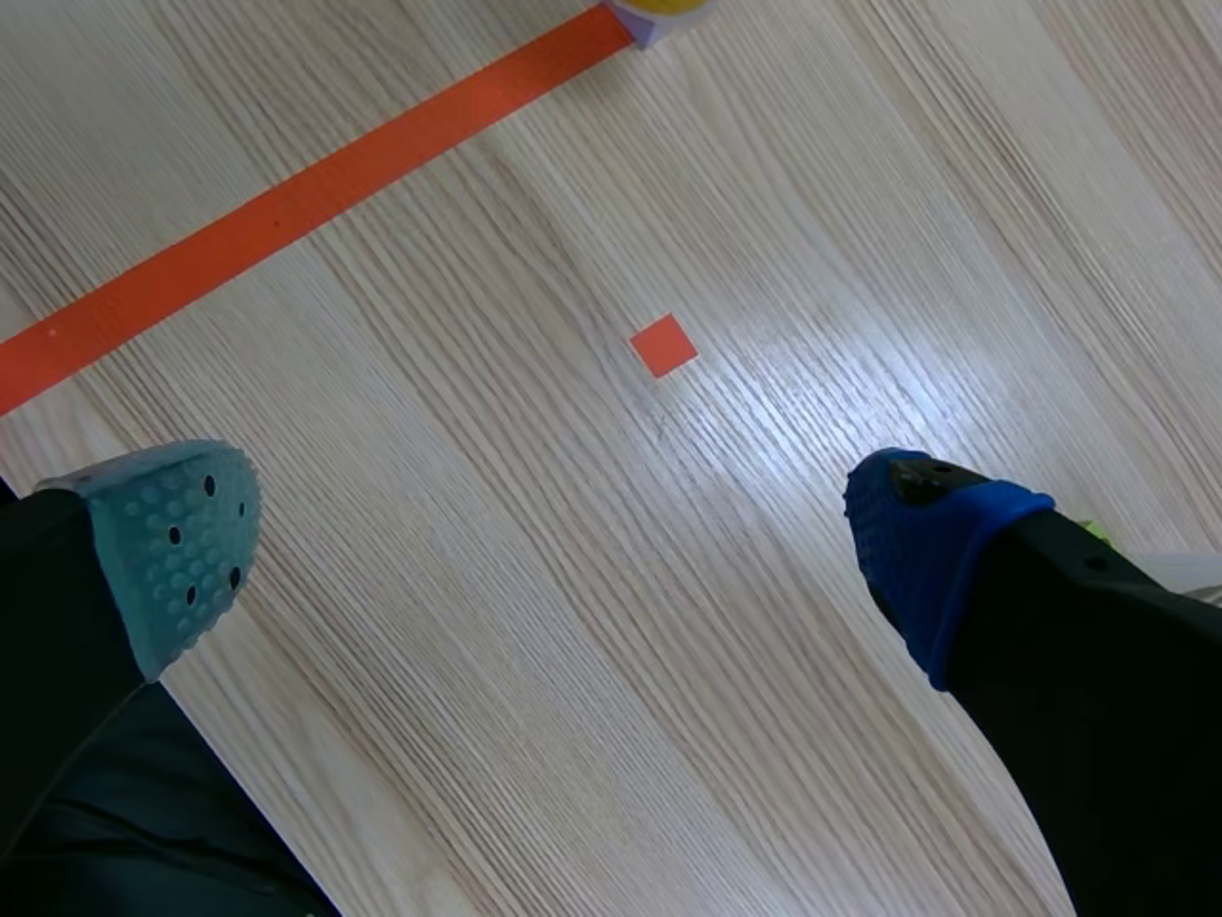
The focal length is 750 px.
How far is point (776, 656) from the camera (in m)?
0.291
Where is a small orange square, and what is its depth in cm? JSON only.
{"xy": [663, 348], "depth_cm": 29.2}
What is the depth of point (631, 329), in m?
0.290
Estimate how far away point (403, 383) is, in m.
0.270
